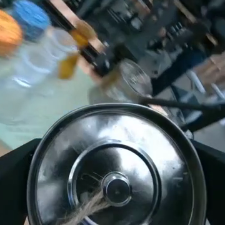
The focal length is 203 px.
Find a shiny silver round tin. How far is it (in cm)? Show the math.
Location: (113, 170)
Endpoints: (30, 164), (200, 164)
Span in the image = 200 - 30 = 170 px
Physical span ~ 7.1 cm
Depth = focal length * physical span / span in the image = 203 * 7.1 / 170 = 8.5 cm
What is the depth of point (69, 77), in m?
0.399
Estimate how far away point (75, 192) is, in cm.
8.3
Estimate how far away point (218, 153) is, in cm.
8.4
